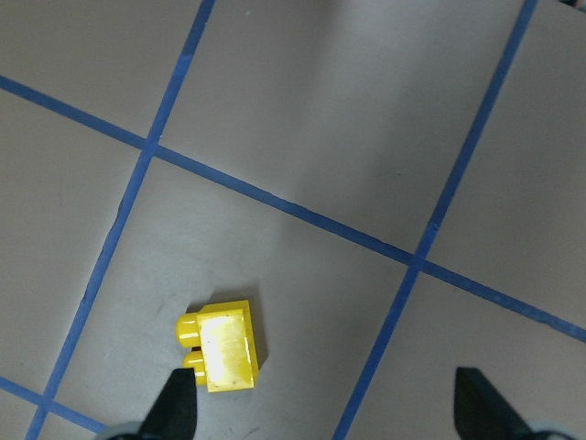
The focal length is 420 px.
measured fingertip distance to the yellow block ... 19 centimetres
